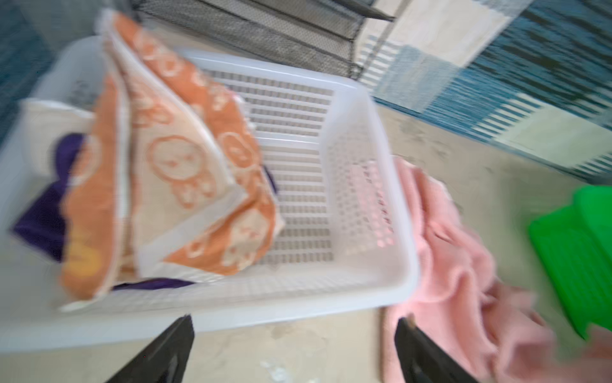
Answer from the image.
how much do i slide the jaws over and up or down so they're lined up on the pink towel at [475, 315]
Use a full sentence.
The planar move that aligns the end effector with the pink towel is 230 mm to the right and 169 mm down.
Camera distance of the pink towel? Use a full sentence.
The pink towel appears at a camera distance of 268 mm.
Would you say the white basket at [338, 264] is left or right of the gripper? Use a full sentence.
For alignment with the white basket, the direction of travel is right.
How far forward until the jaws are level with the white basket? Use a full sentence.
Along the tool axis, the white basket sits beyond the tool tip by 160 mm.
